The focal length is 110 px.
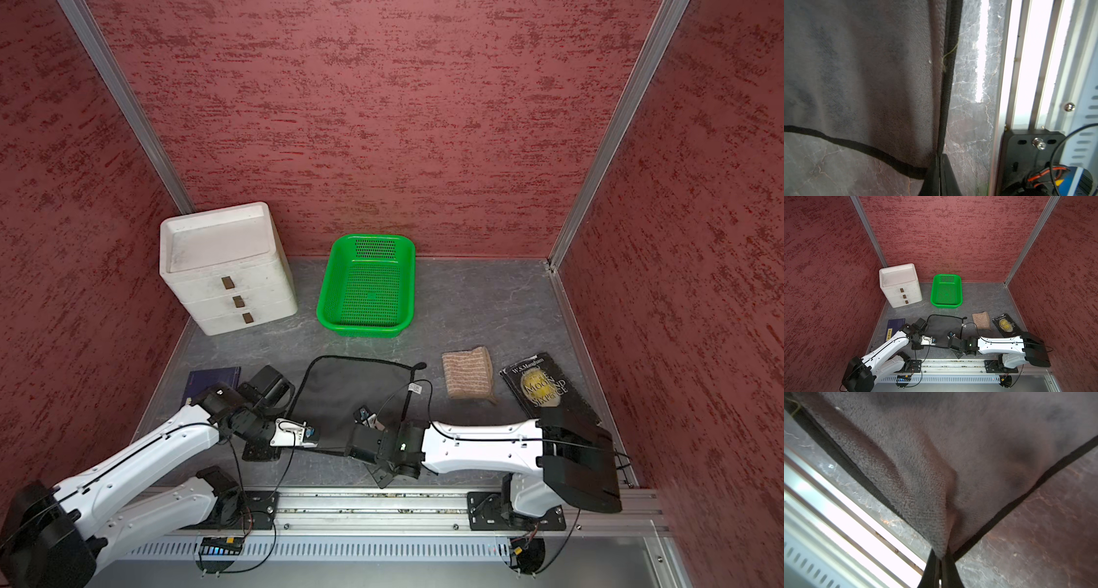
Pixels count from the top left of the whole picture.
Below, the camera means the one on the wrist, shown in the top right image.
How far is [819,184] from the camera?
0.546 ft

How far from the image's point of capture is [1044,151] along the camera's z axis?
0.14m

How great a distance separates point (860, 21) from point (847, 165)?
0.18 meters

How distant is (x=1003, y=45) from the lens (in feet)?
0.37

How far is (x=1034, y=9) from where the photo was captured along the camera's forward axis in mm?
103

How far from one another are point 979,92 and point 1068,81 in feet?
0.31

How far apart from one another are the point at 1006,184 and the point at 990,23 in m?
0.19

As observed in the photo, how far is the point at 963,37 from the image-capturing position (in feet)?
0.36

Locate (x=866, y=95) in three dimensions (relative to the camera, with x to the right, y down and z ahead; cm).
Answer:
(-8.4, -0.1, 12.5)

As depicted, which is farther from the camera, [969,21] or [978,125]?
[978,125]

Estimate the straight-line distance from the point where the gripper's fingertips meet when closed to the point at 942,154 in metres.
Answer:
0.009

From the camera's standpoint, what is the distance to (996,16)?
10.6cm

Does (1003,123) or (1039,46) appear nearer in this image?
(1039,46)

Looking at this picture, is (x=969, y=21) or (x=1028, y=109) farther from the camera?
(x=1028, y=109)

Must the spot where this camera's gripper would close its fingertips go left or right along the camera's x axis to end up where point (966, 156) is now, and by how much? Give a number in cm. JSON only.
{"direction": "right", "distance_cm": 3.6}

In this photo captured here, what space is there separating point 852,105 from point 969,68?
0.14 meters

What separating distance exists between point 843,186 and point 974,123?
0.21 m

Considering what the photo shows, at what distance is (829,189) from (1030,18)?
1.102 ft

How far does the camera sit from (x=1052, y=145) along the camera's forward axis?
0.13 metres

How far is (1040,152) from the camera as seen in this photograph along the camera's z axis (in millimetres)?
136

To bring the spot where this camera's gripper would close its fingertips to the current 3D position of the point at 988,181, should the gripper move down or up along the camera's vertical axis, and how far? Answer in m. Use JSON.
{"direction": "down", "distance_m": 0.064}

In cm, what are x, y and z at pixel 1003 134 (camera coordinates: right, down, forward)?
(8.0, 4.4, 13.9)

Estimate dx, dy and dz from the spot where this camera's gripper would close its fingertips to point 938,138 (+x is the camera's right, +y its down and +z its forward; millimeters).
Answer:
(-2, -3, 40)

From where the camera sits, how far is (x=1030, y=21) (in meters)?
0.11

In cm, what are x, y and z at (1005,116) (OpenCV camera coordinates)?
(7.9, 2.2, 13.3)
